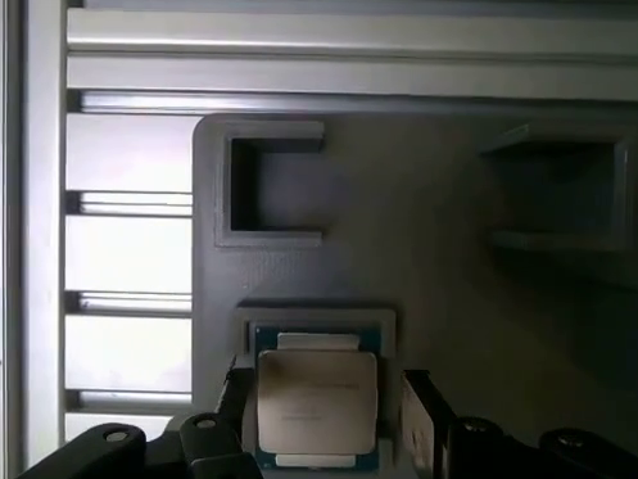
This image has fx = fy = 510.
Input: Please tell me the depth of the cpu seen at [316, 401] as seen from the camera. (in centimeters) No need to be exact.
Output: 18 centimetres
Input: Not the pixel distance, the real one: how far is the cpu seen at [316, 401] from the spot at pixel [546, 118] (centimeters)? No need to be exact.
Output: 14 centimetres
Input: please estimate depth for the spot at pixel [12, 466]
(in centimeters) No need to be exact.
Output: 20 centimetres
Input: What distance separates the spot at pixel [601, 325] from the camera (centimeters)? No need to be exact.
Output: 20 centimetres
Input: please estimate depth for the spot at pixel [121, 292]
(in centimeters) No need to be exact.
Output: 20 centimetres
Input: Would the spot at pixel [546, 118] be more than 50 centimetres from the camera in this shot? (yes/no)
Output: no
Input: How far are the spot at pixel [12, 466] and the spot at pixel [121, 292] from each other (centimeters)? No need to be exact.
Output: 9 centimetres
